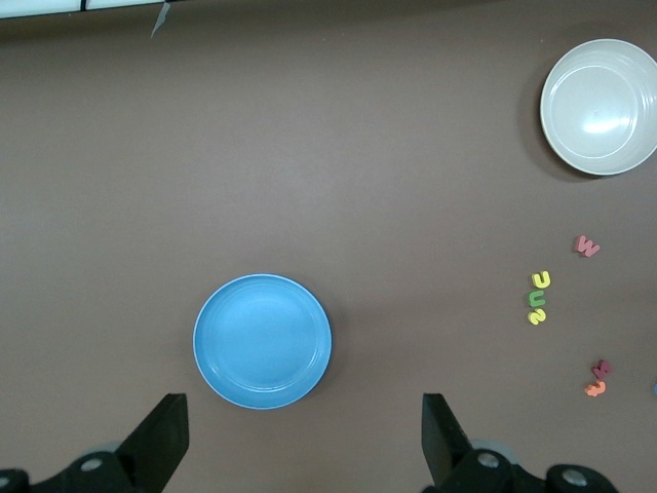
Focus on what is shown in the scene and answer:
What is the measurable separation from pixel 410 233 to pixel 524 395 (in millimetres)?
314

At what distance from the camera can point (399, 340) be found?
60.7cm

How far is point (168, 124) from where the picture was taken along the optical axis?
575mm

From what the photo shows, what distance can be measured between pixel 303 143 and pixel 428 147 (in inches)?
7.36

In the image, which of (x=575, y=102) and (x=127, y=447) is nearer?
(x=127, y=447)

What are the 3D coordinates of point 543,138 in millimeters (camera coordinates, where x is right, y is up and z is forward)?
(323, 172, 602)

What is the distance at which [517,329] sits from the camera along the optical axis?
61.4 centimetres

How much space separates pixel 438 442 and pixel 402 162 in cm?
51.2

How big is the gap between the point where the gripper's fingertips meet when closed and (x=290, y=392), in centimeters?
45.0

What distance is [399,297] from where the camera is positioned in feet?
1.980

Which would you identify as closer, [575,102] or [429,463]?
[429,463]

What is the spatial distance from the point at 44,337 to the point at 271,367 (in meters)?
0.338

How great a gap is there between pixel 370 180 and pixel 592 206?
35.0cm

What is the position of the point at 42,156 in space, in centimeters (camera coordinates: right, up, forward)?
(-41.8, 13.6, 56.9)

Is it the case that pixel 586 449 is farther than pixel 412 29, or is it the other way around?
pixel 586 449

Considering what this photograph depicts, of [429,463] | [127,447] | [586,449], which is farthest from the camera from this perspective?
[586,449]

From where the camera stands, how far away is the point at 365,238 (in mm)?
597

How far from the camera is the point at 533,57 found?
59.5 cm

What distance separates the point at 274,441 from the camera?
1.988 ft

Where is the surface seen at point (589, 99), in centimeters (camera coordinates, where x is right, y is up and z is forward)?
(39.1, 23.0, 59.7)

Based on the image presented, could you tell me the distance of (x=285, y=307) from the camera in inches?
23.21

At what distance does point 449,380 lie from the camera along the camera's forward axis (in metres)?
0.613

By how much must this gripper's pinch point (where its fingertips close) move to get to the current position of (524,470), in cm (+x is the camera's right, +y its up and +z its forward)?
(6.3, 0.2, -5.7)

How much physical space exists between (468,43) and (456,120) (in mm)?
116

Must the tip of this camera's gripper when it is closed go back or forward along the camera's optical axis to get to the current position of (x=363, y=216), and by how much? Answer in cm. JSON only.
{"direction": "forward", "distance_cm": 43.1}

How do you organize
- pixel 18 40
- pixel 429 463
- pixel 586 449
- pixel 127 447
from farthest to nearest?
1. pixel 586 449
2. pixel 18 40
3. pixel 429 463
4. pixel 127 447

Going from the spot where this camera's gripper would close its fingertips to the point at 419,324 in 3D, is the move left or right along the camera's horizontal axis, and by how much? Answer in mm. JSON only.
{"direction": "right", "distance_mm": 144}
